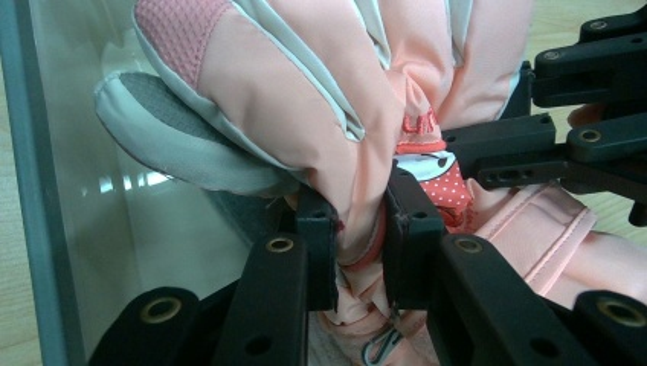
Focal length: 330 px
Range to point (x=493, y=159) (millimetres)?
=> 92 millimetres
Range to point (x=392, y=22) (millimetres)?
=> 79 millimetres
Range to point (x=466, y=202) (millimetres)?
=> 90 millimetres
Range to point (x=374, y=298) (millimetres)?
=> 97 millimetres
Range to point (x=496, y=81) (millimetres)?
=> 93 millimetres
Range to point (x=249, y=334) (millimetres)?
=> 50 millimetres
